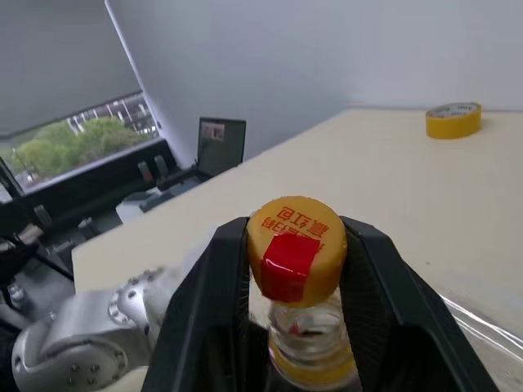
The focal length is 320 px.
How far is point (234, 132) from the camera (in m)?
0.907
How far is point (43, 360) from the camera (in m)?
0.191
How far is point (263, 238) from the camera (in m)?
0.082
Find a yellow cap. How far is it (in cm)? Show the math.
Location: (297, 238)
Endpoints: (295, 196), (299, 306)
Apparent span = √((299 − 295)² + (306 − 196)²) = 110 px
Actual span ≈ 2.9 cm
Depth = focal length × actual span / apparent span = 320 × 2.9 / 110 = 8.4 cm
